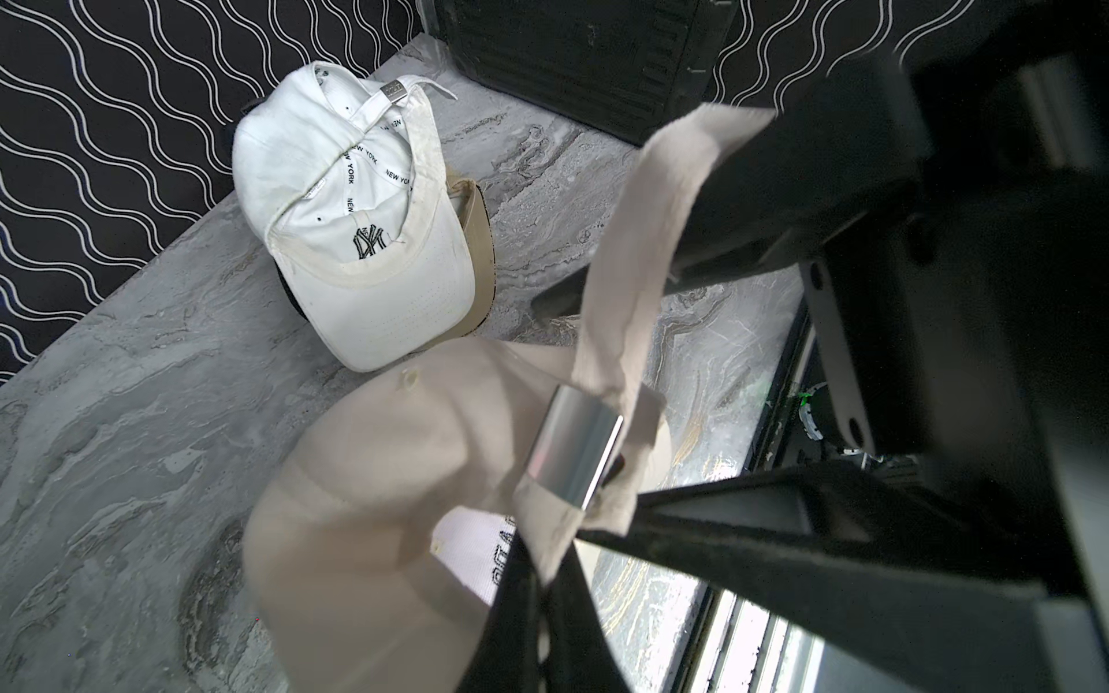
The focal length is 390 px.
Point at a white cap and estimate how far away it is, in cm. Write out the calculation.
Pixel: (337, 157)
Edge pixels: (256, 234), (447, 193)
Apparent size = sqrt((447 - 256)^2 + (234 - 193)^2) = 195 px
Real size: about 16.5 cm
Depth = focal length * real size / apparent size = 390 * 16.5 / 195 = 33.0 cm
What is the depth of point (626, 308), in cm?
8.1
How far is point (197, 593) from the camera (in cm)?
33.9
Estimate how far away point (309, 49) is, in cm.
54.6
